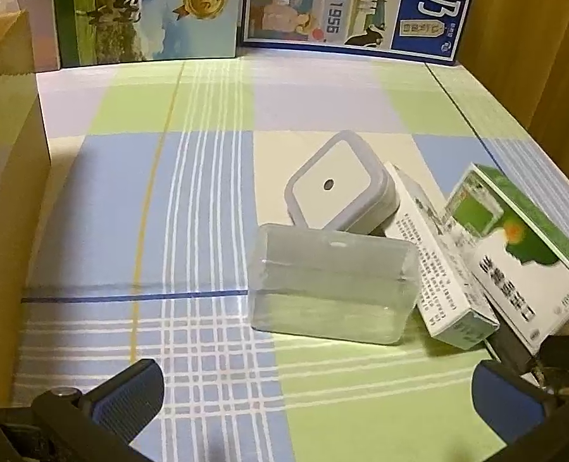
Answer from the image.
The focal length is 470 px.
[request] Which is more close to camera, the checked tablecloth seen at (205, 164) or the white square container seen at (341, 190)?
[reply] The white square container
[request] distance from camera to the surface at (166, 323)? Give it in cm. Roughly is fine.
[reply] 25cm
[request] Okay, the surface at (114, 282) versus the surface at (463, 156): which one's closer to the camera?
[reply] The surface at (114, 282)
